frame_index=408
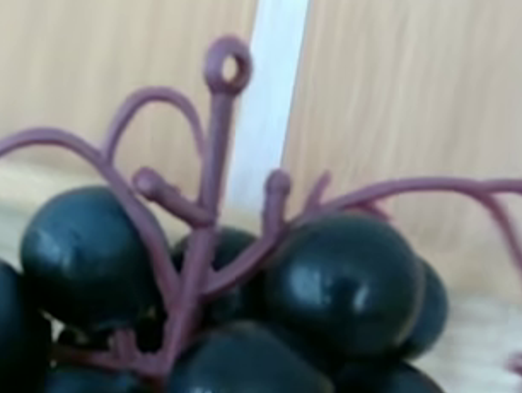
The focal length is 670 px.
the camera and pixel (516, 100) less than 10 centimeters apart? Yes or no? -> no
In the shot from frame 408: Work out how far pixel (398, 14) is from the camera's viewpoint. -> 21.8 centimeters
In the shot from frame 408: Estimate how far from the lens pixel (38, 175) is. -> 20.2 centimeters
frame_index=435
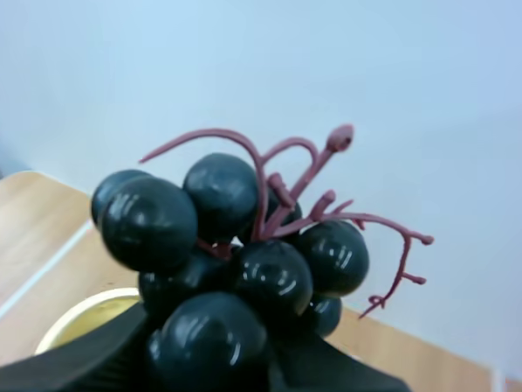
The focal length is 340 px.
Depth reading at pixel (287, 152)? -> 35.3 centimeters
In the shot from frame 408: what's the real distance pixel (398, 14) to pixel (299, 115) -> 4.5 centimeters
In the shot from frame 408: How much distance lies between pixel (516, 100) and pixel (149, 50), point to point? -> 11.5 centimeters
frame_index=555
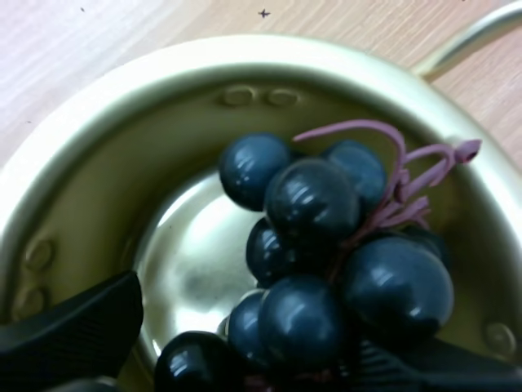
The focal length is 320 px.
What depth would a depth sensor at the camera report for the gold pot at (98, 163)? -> 10.0 centimeters
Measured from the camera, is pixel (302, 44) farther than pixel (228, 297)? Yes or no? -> no
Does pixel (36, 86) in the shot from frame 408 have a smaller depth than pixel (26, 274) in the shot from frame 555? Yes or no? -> no
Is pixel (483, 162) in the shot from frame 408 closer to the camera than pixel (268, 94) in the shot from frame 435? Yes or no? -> yes
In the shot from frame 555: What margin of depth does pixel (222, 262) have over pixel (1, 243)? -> 6.1 centimeters
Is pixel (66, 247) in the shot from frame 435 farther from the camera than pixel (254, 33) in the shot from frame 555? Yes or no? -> yes
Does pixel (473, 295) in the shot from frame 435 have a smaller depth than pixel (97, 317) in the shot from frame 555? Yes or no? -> no
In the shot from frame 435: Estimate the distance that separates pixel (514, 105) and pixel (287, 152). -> 19.2 centimeters
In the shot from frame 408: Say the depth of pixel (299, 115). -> 21.1 centimeters
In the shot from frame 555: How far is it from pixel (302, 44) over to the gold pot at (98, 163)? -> 7.2 centimeters
